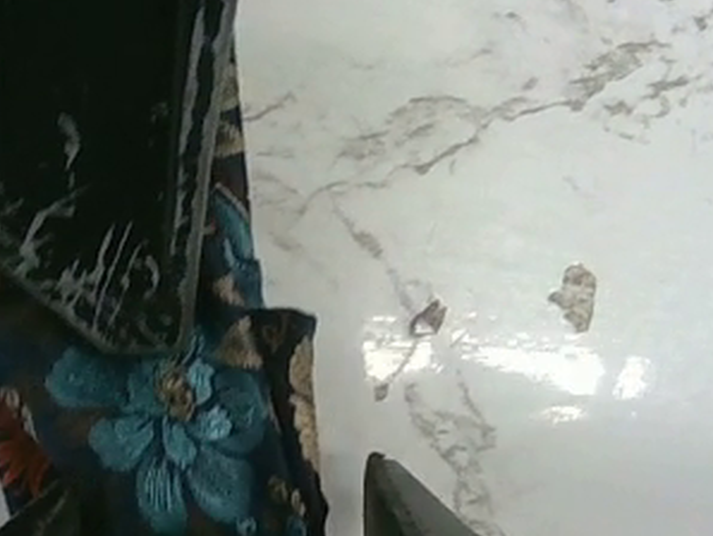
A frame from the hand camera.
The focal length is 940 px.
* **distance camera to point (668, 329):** 165 mm.
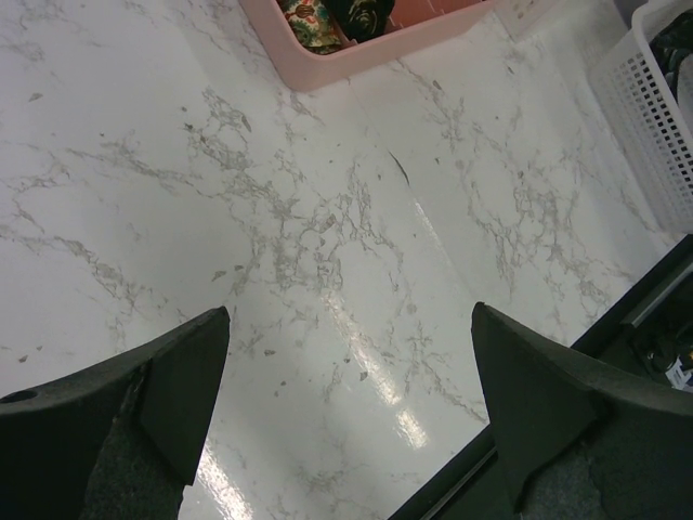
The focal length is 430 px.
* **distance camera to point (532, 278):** 552 mm.
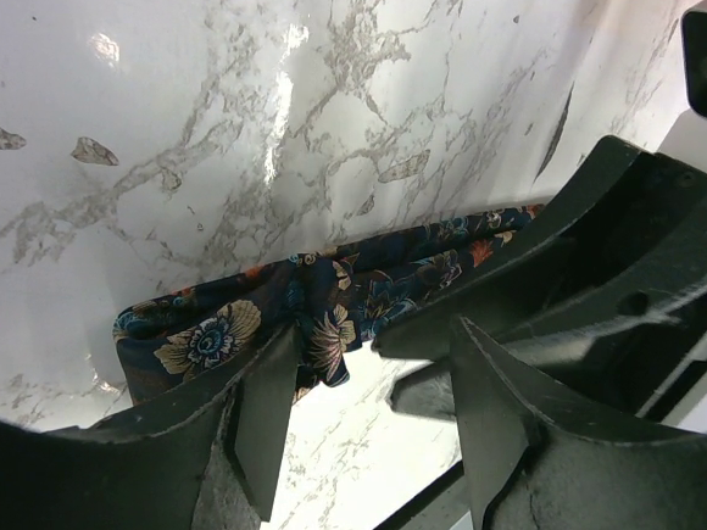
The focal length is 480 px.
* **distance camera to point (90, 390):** 133 mm.
